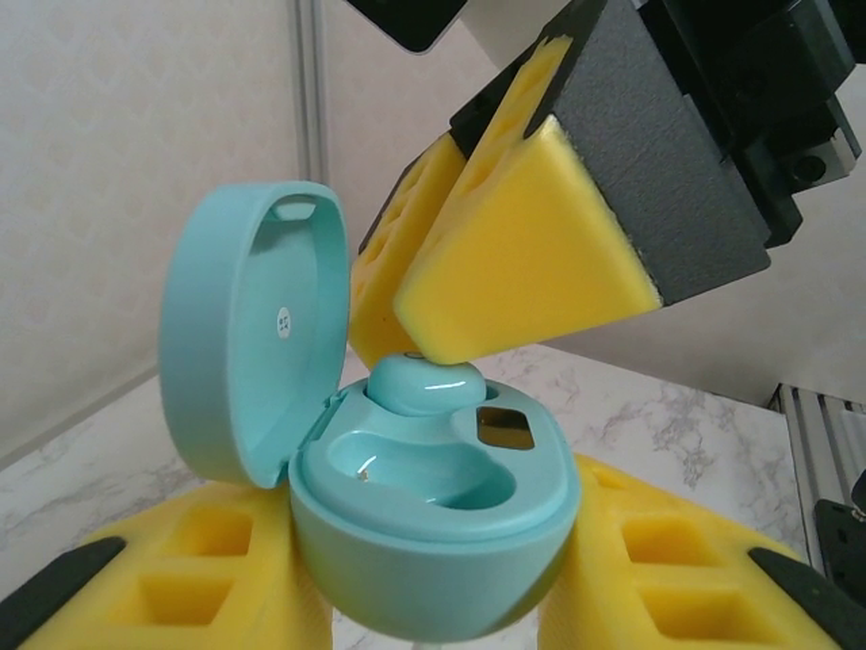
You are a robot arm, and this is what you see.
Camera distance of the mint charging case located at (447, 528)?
About 5.5 cm.
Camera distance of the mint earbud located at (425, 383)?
About 8.8 cm.
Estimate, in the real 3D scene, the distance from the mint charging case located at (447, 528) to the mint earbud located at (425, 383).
About 3.5 cm.
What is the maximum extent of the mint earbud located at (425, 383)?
About 2.0 cm.
